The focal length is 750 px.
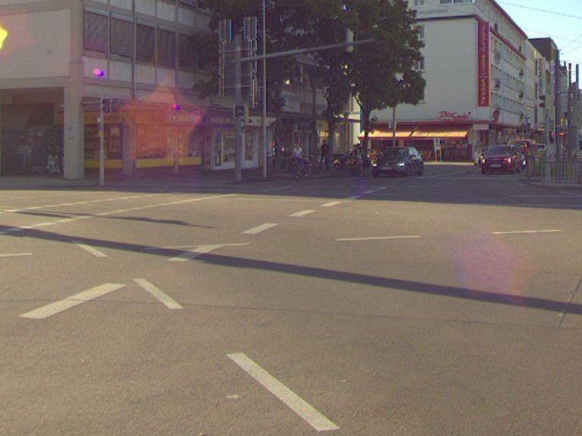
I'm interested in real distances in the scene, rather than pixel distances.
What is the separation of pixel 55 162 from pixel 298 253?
2597 centimetres

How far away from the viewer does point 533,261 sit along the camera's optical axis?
30.6 ft

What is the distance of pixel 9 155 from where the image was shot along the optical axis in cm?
3359

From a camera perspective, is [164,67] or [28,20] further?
[164,67]

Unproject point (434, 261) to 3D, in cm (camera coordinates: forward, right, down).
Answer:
(918, 170, 49)

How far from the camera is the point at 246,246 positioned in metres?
10.3

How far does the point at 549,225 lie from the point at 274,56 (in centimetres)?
2427

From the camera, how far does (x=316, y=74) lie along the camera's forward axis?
153 ft

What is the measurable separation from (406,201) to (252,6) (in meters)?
19.1

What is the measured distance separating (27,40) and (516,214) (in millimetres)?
22620

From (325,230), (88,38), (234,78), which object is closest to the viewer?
(325,230)

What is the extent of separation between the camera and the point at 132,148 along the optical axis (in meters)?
33.1

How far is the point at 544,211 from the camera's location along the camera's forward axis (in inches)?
638

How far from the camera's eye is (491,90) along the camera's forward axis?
68533mm

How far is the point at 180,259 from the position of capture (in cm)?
914

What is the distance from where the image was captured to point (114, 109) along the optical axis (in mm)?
33221

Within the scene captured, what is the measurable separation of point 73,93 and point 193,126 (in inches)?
440

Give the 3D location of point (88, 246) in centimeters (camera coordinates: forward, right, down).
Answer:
(1013, -273, 37)

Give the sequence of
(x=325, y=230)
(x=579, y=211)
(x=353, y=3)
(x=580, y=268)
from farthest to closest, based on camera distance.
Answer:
(x=353, y=3) > (x=579, y=211) > (x=325, y=230) > (x=580, y=268)

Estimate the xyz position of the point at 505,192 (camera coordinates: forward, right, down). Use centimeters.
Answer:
(2239, 625, -76)

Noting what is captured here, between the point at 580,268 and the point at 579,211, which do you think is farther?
the point at 579,211

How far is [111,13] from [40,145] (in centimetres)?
651

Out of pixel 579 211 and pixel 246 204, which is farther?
pixel 246 204
